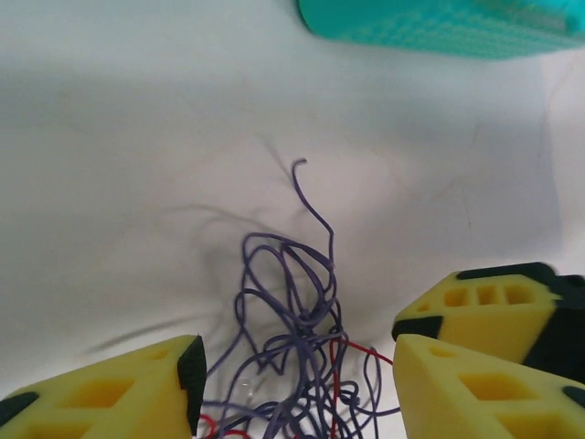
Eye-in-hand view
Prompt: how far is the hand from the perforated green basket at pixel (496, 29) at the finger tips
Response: about 179 millimeters

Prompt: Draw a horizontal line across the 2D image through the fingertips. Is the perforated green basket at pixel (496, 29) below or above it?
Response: above

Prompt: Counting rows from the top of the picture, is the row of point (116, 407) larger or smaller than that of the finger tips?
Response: larger

